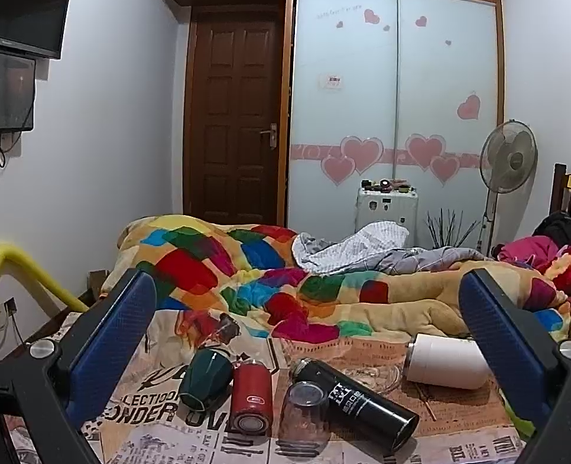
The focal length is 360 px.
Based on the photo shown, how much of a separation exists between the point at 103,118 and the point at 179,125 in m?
1.151

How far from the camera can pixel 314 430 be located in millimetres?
437

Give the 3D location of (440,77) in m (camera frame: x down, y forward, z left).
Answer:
(-1.007, 2.116, -1.043)

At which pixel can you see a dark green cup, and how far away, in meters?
(204, 379), 0.507 meters

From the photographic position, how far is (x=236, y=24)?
2663 mm

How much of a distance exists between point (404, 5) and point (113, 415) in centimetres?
258.3

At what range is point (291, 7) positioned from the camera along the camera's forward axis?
205.2 cm

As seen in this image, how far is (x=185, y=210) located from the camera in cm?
314.3

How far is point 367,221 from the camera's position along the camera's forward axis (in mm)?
2089

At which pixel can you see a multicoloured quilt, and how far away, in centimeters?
(284, 279), 111.8 centimeters

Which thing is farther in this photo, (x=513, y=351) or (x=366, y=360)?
(x=366, y=360)

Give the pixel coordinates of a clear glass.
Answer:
[304,418]

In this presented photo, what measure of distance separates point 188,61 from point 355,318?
2.680 meters

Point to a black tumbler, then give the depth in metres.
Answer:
(353, 403), 0.455 metres

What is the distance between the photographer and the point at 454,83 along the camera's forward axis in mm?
2116

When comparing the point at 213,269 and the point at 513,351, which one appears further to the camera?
the point at 213,269

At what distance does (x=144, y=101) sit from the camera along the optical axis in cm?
233.4

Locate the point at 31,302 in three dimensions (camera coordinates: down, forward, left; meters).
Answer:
(0.365, 1.316, 1.125)

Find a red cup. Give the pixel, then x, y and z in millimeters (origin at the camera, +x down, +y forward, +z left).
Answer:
[253, 397], at (233, 471, 47)

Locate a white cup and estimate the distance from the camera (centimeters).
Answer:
(448, 366), 50.4 centimeters

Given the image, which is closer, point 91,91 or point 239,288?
point 239,288

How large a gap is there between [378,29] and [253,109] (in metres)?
1.212

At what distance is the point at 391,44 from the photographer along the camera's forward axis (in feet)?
6.858
